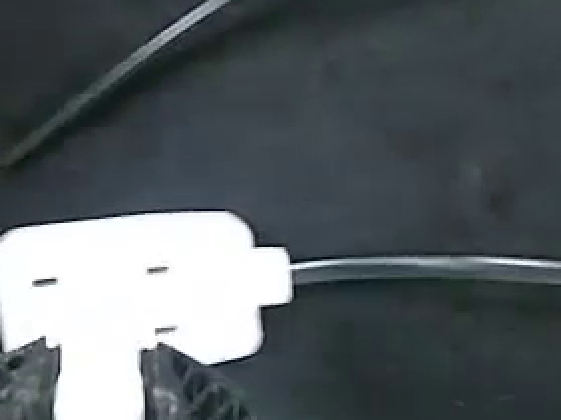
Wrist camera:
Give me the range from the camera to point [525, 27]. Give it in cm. Depth: 19.3 cm.
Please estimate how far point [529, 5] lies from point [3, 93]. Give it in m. They're about 0.108 m apart.
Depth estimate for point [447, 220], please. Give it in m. I'd estimate 0.197 m.
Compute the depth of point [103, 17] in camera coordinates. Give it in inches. Close to 7.3 in.
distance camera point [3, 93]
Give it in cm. Point [3, 93] sits about 18.5 cm away.
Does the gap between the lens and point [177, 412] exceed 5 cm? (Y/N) Y
